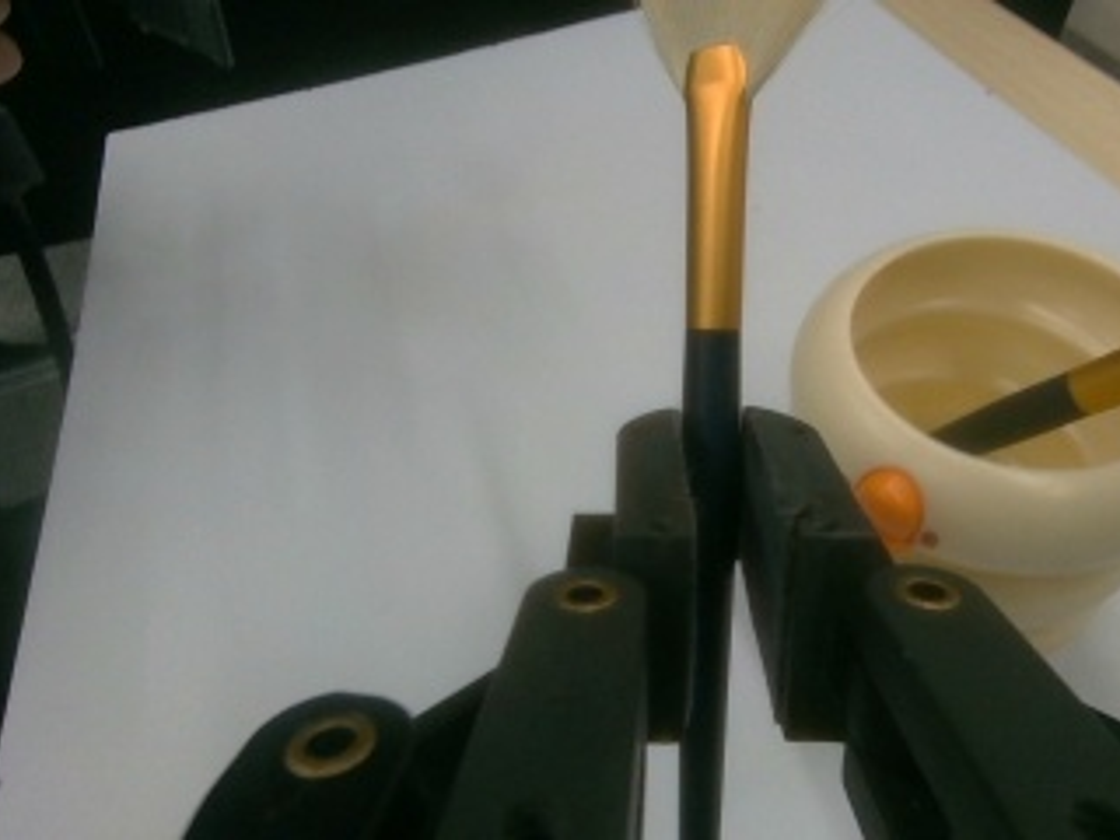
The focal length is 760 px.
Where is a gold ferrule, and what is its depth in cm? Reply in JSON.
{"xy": [715, 71], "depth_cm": 7.9}
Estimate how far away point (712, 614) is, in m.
0.093
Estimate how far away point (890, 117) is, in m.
0.423
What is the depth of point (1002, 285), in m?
0.217
